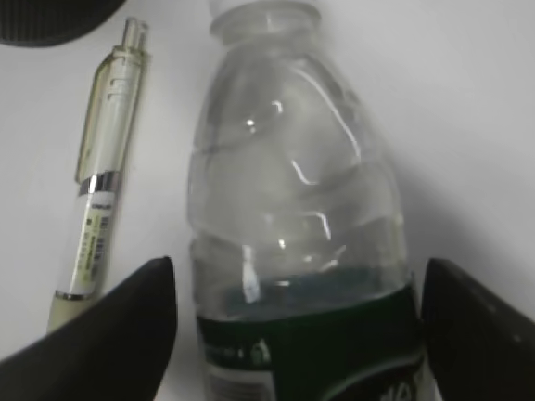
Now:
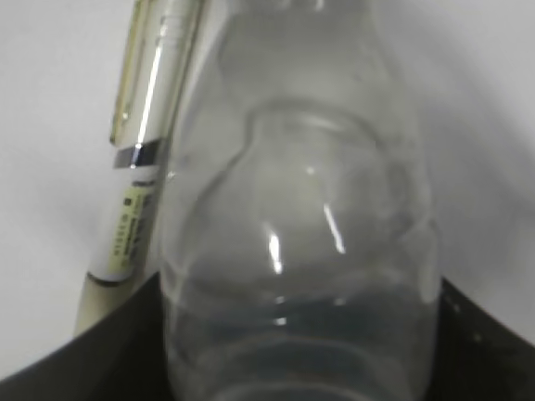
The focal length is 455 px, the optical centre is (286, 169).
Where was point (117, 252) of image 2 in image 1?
[80, 267]
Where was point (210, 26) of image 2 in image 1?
[150, 87]
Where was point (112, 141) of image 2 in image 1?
[76, 180]
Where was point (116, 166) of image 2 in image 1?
[78, 195]
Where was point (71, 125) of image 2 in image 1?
[46, 172]
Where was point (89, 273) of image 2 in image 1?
[57, 291]
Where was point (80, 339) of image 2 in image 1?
on the gripper
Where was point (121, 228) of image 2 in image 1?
[84, 245]
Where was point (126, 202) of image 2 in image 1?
[87, 222]
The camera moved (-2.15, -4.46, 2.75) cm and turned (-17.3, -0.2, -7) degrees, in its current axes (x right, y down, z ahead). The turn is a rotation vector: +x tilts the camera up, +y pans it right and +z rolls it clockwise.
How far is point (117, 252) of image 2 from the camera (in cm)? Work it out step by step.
In image 1: (80, 267)
Lens distortion: small
Without the rotation = (80, 267) rotated by (17.3, 0.2, 7) degrees = (82, 103)
Parallax in y = 103 - 252 = -149 px
Pixels from centre = 103 - 169 = -66 px
Depth = (focal length × move down - pixels from centre × move ahead) / parallax = (455 × (-4.46) - (-66) × 2.75) / (-149) = (-2029.3 - (-181.5)) / (-149) = -1847.8 / (-149) = 12.4 cm
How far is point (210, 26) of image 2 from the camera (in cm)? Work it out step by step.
In image 1: (150, 87)
Lens distortion: small
Without the rotation = (150, 87) rotated by (17.3, 0.2, 7) degrees = (157, -86)
Parallax in y = -86 - 26 = -112 px
Pixels from centre = -86 - 169 = -255 px
Depth = (focal length × move down - pixels from centre × move ahead) / parallax = (455 × (-4.46) - (-255) × 2.75) / (-112) = (-2029.3 - (-701.25)) / (-112) = -1328.05 / (-112) = 11.9 cm
